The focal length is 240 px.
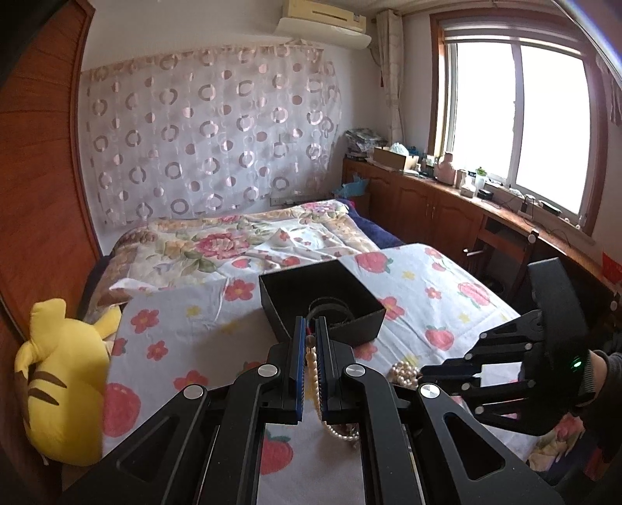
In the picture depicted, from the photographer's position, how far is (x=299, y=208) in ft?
4.751

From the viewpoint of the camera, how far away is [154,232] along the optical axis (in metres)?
1.055

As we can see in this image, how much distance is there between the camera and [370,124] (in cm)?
212.6

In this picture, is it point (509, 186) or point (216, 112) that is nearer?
point (509, 186)

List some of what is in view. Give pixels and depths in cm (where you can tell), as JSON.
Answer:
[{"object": "circle-patterned curtain", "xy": [210, 132], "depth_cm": 159.7}, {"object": "yellow plush toy", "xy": [66, 373]}]

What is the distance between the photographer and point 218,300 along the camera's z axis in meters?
0.362

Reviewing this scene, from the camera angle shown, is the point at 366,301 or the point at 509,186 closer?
the point at 366,301

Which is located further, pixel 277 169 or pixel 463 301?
pixel 277 169

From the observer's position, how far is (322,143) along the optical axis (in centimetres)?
202.6

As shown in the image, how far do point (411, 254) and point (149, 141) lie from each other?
199.0 centimetres

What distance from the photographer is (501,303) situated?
364 mm

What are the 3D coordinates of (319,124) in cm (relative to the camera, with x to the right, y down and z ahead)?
(8.0, -127.3, 191.5)

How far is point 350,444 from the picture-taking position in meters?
0.185

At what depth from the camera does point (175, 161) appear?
5.209 feet

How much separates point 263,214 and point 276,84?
4.055ft

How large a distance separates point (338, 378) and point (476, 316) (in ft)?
1.280

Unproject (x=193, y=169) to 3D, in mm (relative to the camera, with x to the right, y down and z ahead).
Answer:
(-967, -783, 1688)

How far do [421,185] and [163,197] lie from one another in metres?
2.024
